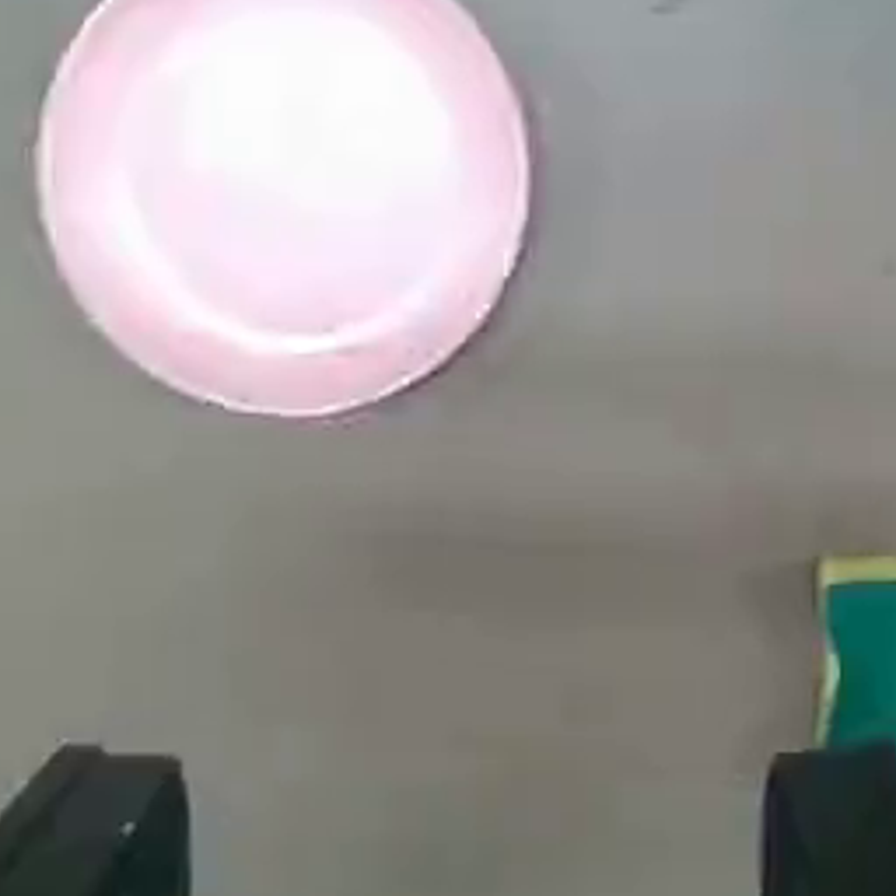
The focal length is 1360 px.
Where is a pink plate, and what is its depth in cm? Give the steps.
Position in the image: (285, 141)
Opposite edges: (40, 173), (526, 173)
Apparent size = 526 - 40 = 486 px
Physical size ≈ 19.9 cm
Depth = focal length * physical size / apparent size = 1360 * 19.9 / 486 = 55.7 cm
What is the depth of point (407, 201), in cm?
57.3
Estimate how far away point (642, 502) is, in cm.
60.7
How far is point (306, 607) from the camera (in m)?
0.61
